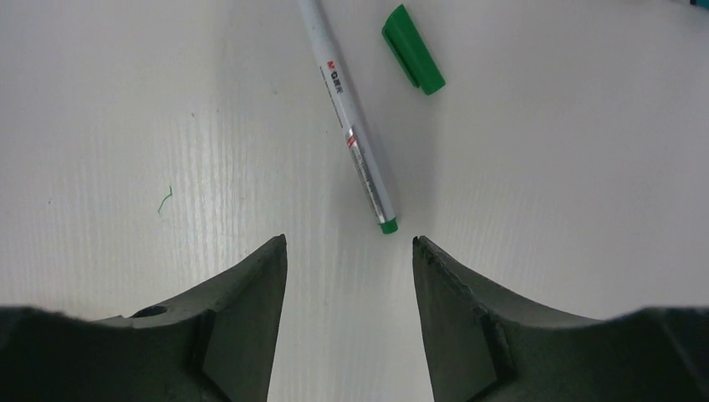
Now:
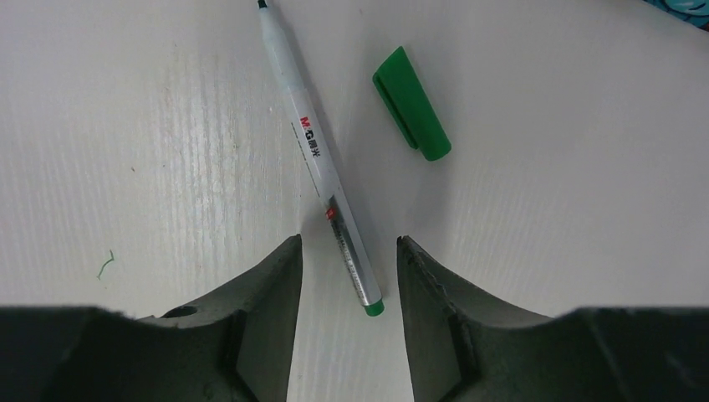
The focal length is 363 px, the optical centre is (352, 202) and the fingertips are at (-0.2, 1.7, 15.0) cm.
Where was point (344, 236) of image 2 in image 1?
[362, 160]
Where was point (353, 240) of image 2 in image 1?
[369, 166]
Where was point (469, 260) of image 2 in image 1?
[463, 183]
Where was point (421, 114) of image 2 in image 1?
[420, 55]
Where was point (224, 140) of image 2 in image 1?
[266, 88]
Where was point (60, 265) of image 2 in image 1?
[128, 201]
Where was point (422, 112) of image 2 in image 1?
[421, 54]
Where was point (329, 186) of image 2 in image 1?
[350, 118]
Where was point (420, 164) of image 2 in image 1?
[421, 100]
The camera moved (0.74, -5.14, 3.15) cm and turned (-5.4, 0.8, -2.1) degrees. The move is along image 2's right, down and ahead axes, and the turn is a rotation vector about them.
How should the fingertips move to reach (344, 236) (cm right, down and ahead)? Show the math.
Same point in image 1: (362, 160)
Lens distortion: small
Corrected for the turn = (362, 160) rotated by (5.4, -0.8, 2.1) degrees = (359, 125)
Disparity in y = 125 - 236 = -111 px
Pixels from centre = 125 - 202 = -77 px
Depth = (focal length * move down - pixels from centre * move ahead) / disparity = (363 * (-5.14) - (-77) * 3.15) / (-111) = (-1865.82 - (-242.55)) / (-111) = -1623.27 / (-111) = 14.6 cm
Right of the camera = (x - centre x) * depth / focal length = (344 - 352) * 14.6 / 363 = -0.3 cm
Down from the camera = (y - centre y) * depth / focal length = (236 - 202) * 14.6 / 363 = 1.4 cm
Offset = (right, down, depth) - fingertips = (-0.3, 1.4, 14.6) - (-0.2, 1.7, 15.0) = (-0.1, -0.3, -0.4) cm
Is that point where the fingertips would close? yes
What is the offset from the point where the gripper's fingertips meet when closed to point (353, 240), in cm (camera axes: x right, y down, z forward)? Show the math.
Same point in image 1: (369, 166)
Lens distortion: small
Corrected for the turn = (369, 166) rotated by (5.4, -0.8, 2.1) degrees = (366, 132)
Disparity in y = 132 - 240 = -108 px
Pixels from centre = 132 - 202 = -70 px
Depth = (focal length * move down - pixels from centre * move ahead) / disparity = (363 * (-5.14) - (-70) * 3.15) / (-108) = (-1865.82 - (-220.5)) / (-108) = -1645.32 / (-108) = 15.2 cm
Right of the camera = (x - centre x) * depth / focal length = (353 - 352) * 15.2 / 363 = 0.0 cm
Down from the camera = (y - centre y) * depth / focal length = (240 - 202) * 15.2 / 363 = 1.6 cm
Offset = (right, down, depth) - fingertips = (0.0, 1.6, 15.2) - (-0.2, 1.7, 15.0) = (0.2, -0.1, 0.2) cm
Is that point where the fingertips would close? yes
